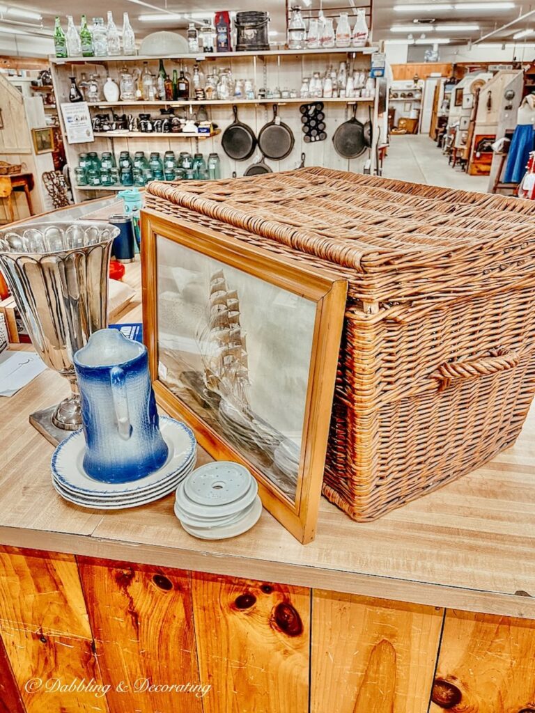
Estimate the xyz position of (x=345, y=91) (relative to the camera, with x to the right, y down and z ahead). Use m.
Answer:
(0.63, -2.13, 4.52)

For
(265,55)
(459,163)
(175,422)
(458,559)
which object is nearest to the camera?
(458,559)

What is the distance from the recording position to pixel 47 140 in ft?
24.5

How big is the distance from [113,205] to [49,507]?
2032 millimetres

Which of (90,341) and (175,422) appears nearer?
(90,341)

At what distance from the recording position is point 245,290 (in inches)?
32.3

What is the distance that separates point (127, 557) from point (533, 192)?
17.9 feet

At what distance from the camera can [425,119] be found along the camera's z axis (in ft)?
65.6

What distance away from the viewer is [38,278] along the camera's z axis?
91 cm

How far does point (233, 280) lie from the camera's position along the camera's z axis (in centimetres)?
85

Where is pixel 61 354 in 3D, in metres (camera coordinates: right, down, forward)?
(-0.36, 0.00, 0.99)

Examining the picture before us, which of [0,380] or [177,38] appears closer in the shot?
[0,380]

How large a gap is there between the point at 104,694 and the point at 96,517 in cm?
38

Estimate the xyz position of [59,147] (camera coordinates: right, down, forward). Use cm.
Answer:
(-326, -327, 880)

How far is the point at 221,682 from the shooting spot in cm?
90

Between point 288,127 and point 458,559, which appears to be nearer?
point 458,559

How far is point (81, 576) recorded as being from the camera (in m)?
0.87

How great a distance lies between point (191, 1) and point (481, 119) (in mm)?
5191

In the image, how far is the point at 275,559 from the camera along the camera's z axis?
74 centimetres

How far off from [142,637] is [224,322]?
0.52m

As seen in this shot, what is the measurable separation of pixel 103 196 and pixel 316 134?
2218mm

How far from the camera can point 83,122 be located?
5039mm

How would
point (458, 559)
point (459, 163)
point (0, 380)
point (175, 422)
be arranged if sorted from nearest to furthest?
point (458, 559) < point (175, 422) < point (0, 380) < point (459, 163)
